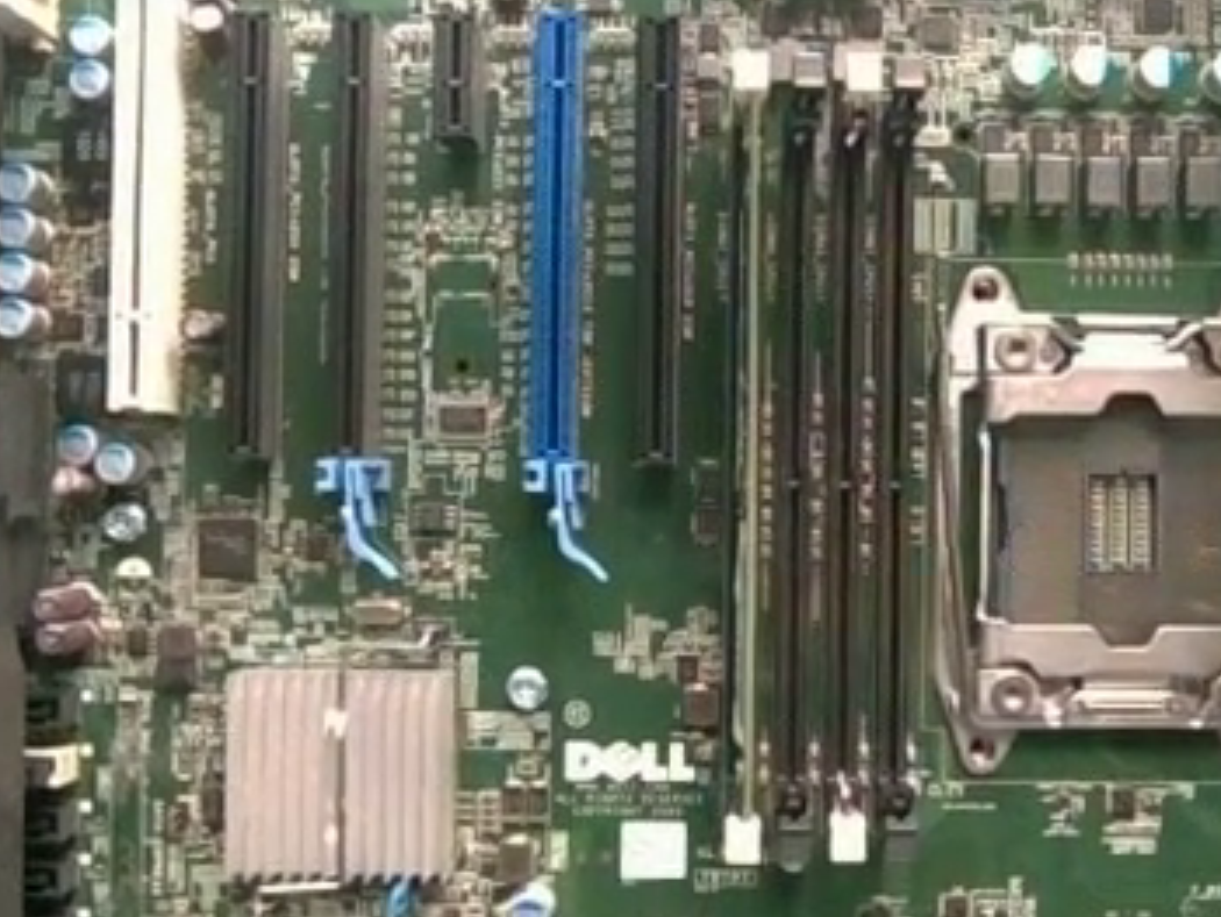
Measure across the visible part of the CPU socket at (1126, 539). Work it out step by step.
Actual span ≈ 8.4 cm
Edges: (1126, 315), (1126, 726)
Span in the image = 726 − 315 = 411 px
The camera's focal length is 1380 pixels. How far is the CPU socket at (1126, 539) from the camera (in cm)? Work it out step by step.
Depth = focal length × actual span ÷ span in the image = 1380 × 8.4 ÷ 411 = 28.2 cm
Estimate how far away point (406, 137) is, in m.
0.285
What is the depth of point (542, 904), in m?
0.276
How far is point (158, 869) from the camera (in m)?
0.281
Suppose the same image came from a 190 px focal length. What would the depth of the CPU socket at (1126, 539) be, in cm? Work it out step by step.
Depth = focal length × actual span ÷ span in the image = 190 × 8.4 ÷ 411 = 3.9 cm
